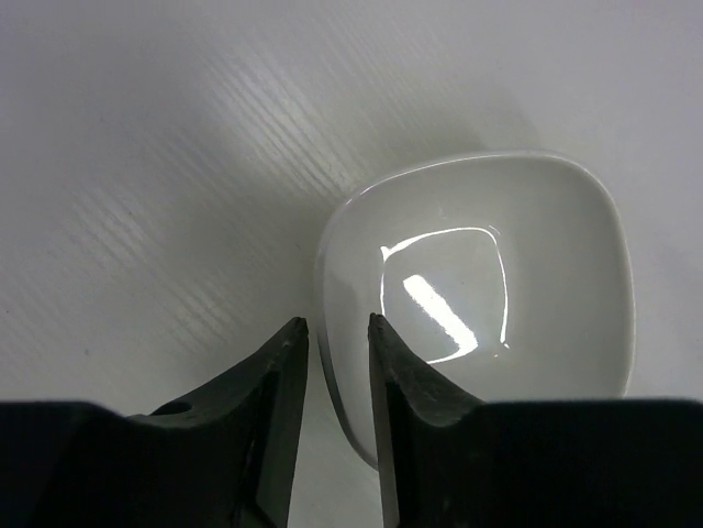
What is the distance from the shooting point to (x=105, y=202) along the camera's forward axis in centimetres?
15.8

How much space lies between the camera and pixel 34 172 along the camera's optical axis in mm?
154

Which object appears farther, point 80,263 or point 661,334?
point 661,334

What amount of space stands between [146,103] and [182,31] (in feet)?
0.096

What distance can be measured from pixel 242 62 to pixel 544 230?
12.5cm

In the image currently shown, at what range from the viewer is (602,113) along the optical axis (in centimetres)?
17.8

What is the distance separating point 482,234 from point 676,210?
9.4 cm

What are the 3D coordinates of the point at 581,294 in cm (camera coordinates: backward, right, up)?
(-14.8, 7.8, -0.9)

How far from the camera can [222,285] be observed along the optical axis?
16.7cm

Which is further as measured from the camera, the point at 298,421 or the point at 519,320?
the point at 519,320

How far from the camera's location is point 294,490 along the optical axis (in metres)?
0.181

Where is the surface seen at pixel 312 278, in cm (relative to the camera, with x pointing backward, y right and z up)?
(-17.1, -1.6, -0.5)

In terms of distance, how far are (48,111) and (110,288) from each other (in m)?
0.066

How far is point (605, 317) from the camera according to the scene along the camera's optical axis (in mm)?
143

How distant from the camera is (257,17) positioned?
0.518 ft

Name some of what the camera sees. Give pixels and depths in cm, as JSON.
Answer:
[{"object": "white squarish bowl", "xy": [483, 275], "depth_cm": 17.0}]

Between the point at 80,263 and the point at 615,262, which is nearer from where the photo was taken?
the point at 615,262

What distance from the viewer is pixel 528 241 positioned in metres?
0.157
